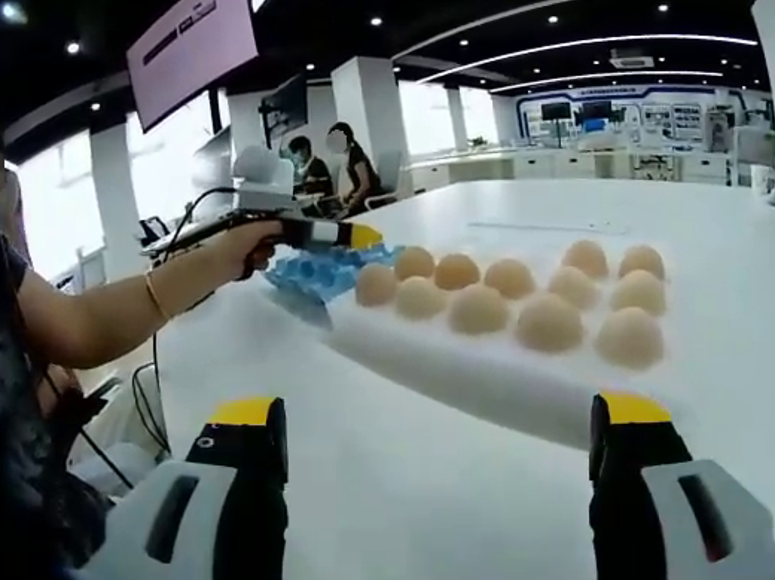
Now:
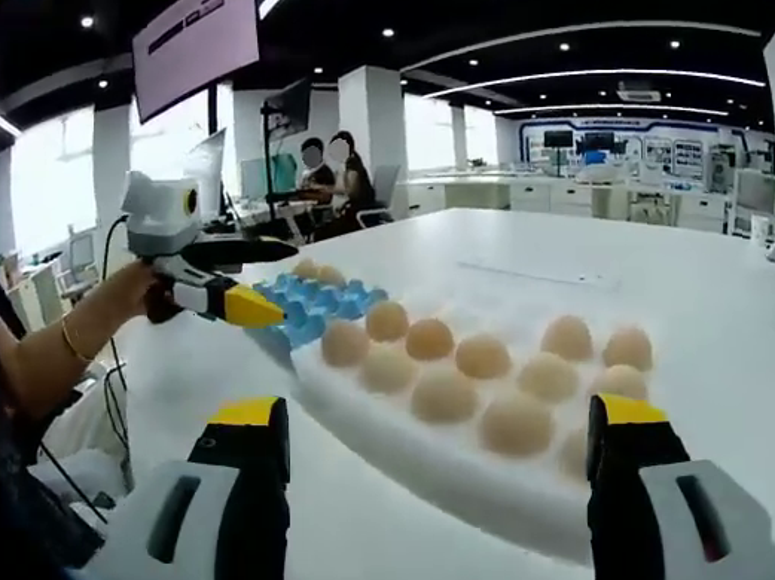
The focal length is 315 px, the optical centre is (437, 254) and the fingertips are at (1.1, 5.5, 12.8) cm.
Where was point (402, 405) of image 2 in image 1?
[437, 326]
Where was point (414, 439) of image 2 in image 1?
[451, 352]
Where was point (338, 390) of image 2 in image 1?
[374, 325]
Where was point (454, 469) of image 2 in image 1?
[492, 369]
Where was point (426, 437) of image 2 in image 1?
[463, 348]
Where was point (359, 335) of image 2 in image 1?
[390, 276]
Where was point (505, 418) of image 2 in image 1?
[538, 320]
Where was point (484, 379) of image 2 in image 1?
[512, 299]
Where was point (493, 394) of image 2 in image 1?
[522, 306]
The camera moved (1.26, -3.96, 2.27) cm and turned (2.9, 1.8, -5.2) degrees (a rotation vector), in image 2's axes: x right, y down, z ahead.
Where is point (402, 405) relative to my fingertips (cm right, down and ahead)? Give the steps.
Match in image 1: (437, 326)
Lens distortion: too large to triangulate
Estimated depth ≈ 19.3 cm
Right of the camera ≈ -2.4 cm
Down from the camera ≈ 10.1 cm
Offset = (right, down, depth) - fingertips = (-2.4, 10.1, 19.3) - (1.1, 5.5, 12.8) = (-3.5, 4.6, 6.5) cm
Is that point where the fingertips would close? no
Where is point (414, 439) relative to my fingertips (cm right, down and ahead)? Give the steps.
Match in image 1: (451, 352)
Lens distortion: too large to triangulate
Estimated depth ≈ 16.7 cm
Right of the camera ≈ -1.4 cm
Down from the camera ≈ 11.2 cm
Offset = (right, down, depth) - fingertips = (-1.4, 11.2, 16.7) - (1.1, 5.5, 12.8) = (-2.5, 5.7, 3.9) cm
Is that point where the fingertips would close? no
